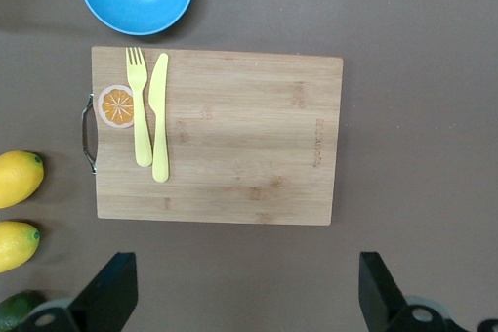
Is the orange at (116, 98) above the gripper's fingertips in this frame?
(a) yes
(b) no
a
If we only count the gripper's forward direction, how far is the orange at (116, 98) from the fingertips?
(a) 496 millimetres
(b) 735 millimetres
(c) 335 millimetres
c
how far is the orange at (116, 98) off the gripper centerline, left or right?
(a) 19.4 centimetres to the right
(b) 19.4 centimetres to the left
b
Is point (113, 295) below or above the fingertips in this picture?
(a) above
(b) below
b
